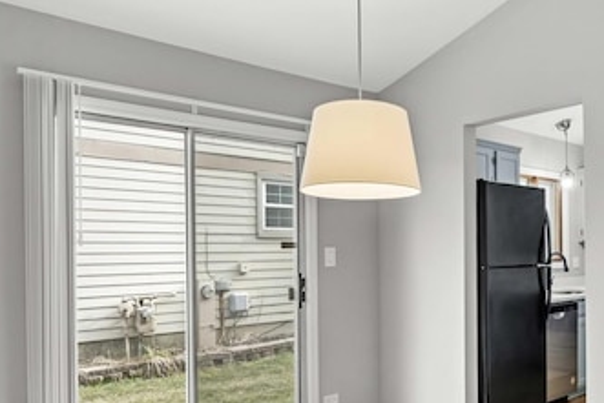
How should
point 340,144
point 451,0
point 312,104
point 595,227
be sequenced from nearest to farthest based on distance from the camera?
1. point 340,144
2. point 595,227
3. point 451,0
4. point 312,104

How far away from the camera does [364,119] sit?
1921mm

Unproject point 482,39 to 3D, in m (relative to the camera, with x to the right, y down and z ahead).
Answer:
(1.11, -0.98, 3.51)

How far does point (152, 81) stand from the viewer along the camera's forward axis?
342 centimetres

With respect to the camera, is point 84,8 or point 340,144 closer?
point 340,144

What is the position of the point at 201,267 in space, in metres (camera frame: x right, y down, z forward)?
(-0.58, 0.40, 3.53)

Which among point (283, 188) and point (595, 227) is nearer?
point (595, 227)

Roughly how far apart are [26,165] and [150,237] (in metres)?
0.75

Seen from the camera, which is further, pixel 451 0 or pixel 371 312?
pixel 371 312

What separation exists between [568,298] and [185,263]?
3102 millimetres

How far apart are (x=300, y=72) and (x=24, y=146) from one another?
170cm

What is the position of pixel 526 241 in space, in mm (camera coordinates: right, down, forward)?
(1605, 281, 3903)

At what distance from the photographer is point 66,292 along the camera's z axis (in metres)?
2.99

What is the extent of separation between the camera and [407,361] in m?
3.93

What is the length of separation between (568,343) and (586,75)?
2.55 meters

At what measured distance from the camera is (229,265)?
364 cm

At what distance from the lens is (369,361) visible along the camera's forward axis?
162 inches

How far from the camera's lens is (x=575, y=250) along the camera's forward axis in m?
5.85

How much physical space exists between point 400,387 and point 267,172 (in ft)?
5.87

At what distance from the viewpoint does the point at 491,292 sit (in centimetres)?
362

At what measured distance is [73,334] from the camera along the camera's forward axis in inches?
118

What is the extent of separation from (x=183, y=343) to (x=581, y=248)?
4.49 meters

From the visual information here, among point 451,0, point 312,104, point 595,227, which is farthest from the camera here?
point 312,104
